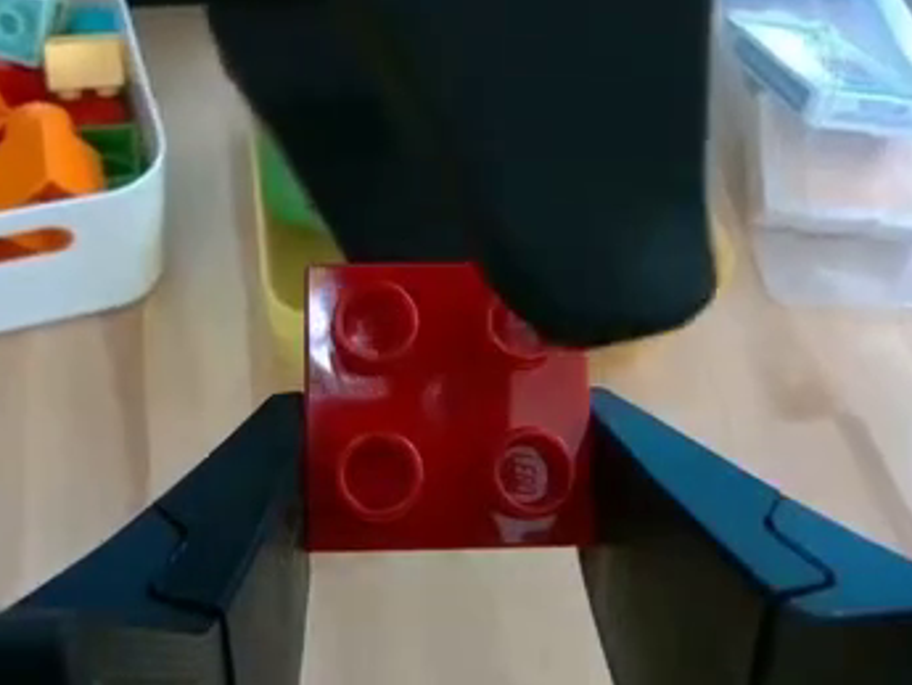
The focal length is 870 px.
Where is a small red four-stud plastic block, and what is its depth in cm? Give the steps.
Pixel: (445, 469)
Opposite edges: (449, 265), (449, 548)
Size in pixels = 548 - 265 = 283 px
True size ≈ 3.0 cm
Depth = focal length · true size / size in pixels = 870 · 3.0 / 283 = 9.2 cm
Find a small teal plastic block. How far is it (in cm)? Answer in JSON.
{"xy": [17, 9], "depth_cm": 38.0}
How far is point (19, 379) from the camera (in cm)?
35.2
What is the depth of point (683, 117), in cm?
5.8
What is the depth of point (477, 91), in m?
0.06
